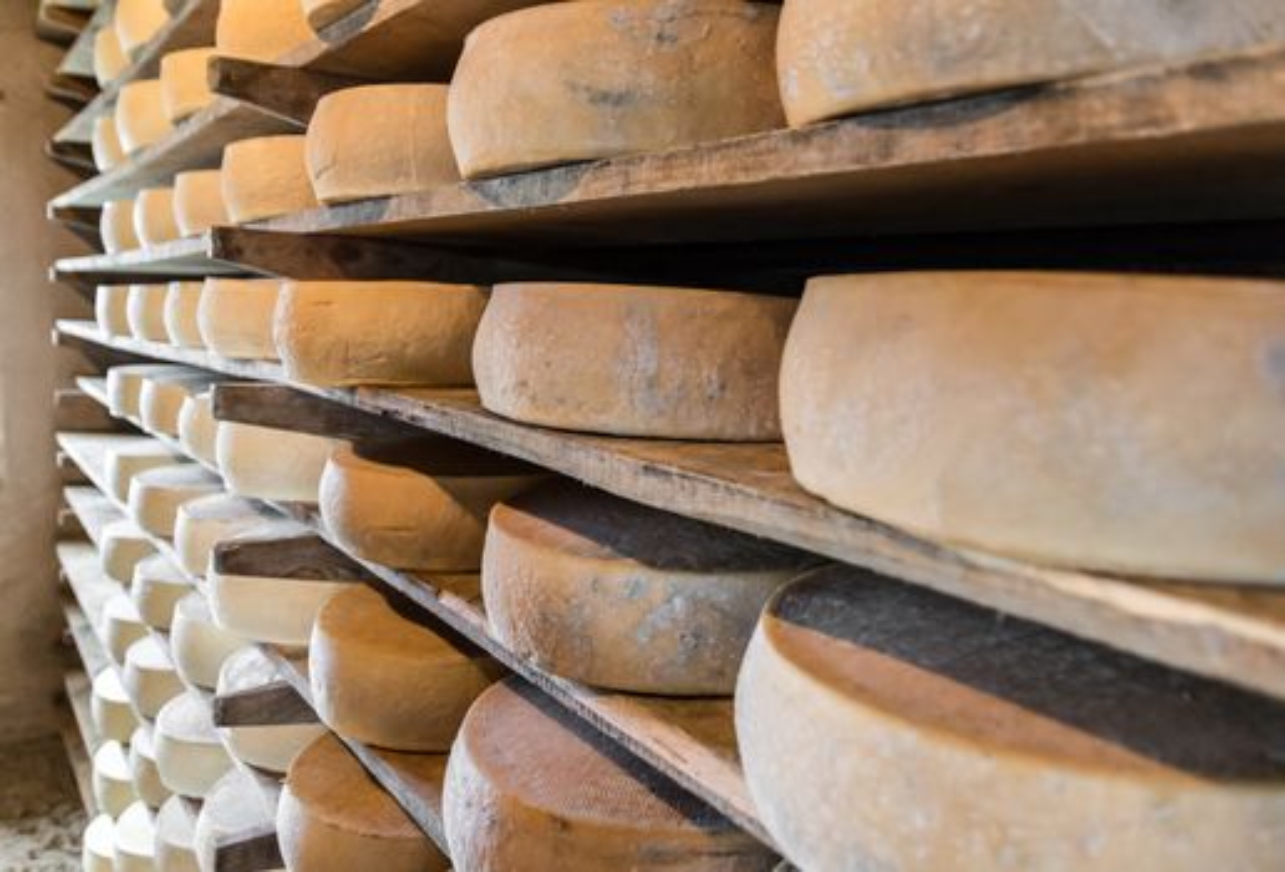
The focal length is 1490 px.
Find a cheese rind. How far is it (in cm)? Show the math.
Location: (633, 360)
Edge pixels: (474, 350), (778, 367)
Size in the image = sqrt((778 - 474)^2 + (367 - 350)^2) = 304 px
Physical size ≈ 29.4 cm
Distance = focal length * physical size / size in the image = 1490 * 29.4 / 304 = 144.1 cm
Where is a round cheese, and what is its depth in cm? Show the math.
Location: (626, 591)
Edge pixels: (484, 566), (758, 614)
Size in the image = sqrt((758 - 484)^2 + (614 - 566)^2) = 278 px
Physical size ≈ 27.6 cm
Distance = focal length * physical size / size in the image = 1490 * 27.6 / 278 = 147.9 cm
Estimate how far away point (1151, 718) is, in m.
1.098
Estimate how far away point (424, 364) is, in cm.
188.3
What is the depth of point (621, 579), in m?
1.463
